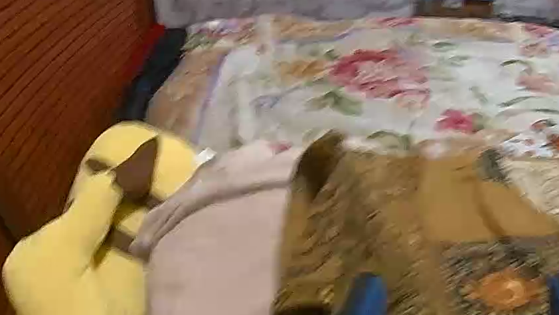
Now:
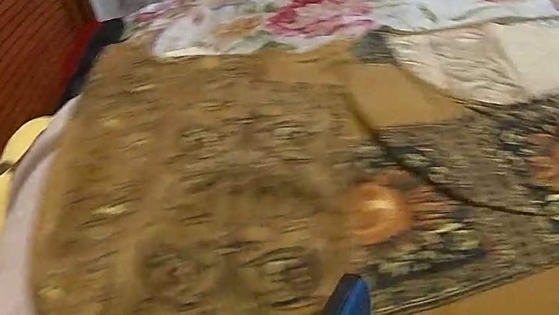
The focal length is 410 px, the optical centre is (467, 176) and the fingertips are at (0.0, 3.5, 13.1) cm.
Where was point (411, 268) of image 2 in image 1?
out of view
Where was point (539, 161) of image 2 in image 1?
out of view
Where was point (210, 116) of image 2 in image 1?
[397, 206]
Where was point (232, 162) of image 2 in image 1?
[414, 241]
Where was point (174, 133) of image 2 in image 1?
[376, 216]
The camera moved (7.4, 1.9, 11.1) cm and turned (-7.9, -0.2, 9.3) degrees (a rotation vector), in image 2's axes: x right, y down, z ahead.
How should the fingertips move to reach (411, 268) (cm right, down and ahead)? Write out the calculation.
Same point in image 1: out of view, so can't triangulate
Depth by eye ≈ 14.2 cm
Right of the camera = (x - centre x) · depth / focal length = (411 - 467) · 14.2 / 410 = -1.9 cm
Down from the camera = (y - centre y) · depth / focal length = (268 - 176) · 14.2 / 410 = 3.2 cm
From the fingertips = (right, down, depth) - fingertips = (-1.9, 3.2, 14.2) - (0.0, 3.5, 13.1) = (-1.9, -0.3, 1.1) cm
Would closing now pinch that exact spot? maybe
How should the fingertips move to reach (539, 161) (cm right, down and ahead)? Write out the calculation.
Same point in image 1: out of view, so can't triangulate
Depth by eye ≈ 17.6 cm
Right of the camera = (x - centre x) · depth / focal length = (539 - 467) · 17.6 / 410 = 3.1 cm
Down from the camera = (y - centre y) · depth / focal length = (161 - 176) · 17.6 / 410 = -0.6 cm
From the fingertips = (right, down, depth) - fingertips = (3.1, -0.6, 17.6) - (0.0, 3.5, 13.1) = (3.1, -4.1, 4.5) cm
Would closing now pinch that exact spot? no
